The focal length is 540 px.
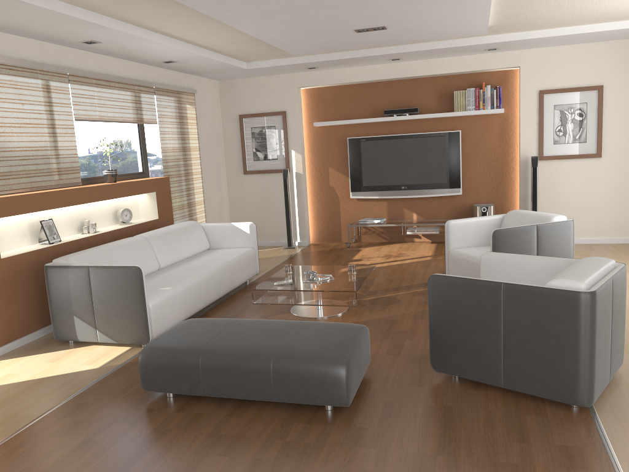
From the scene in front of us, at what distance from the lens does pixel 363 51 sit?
22.0 feet

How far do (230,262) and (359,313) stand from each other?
150 centimetres

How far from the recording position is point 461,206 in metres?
7.71

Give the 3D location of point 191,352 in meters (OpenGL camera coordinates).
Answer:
(-0.71, -0.67, -3.14)

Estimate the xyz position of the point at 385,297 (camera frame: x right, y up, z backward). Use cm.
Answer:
(67, -58, -518)

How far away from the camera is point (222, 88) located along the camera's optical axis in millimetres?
8137

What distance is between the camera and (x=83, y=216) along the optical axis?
5512 millimetres

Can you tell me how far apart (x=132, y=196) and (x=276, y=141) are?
8.21 feet

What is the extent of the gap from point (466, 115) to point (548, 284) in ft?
16.7

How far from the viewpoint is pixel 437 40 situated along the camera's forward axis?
21.0 ft

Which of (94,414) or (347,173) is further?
(347,173)

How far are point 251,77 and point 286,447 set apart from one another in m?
6.30

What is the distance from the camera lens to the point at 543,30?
6.11m

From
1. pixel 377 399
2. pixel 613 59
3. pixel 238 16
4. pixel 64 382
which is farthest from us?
pixel 613 59

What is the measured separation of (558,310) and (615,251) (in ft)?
14.7

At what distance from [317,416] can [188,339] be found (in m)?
0.92

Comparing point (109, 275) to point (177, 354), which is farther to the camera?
point (109, 275)

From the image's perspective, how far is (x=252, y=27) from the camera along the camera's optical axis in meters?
4.79

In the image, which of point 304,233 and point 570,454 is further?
point 304,233

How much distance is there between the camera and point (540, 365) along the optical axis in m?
2.88

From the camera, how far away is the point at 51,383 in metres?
3.63

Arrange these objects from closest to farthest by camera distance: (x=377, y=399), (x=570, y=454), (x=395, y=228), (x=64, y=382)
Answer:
1. (x=570, y=454)
2. (x=377, y=399)
3. (x=64, y=382)
4. (x=395, y=228)

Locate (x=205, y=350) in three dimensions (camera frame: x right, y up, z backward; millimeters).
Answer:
(-628, -656, -3137)
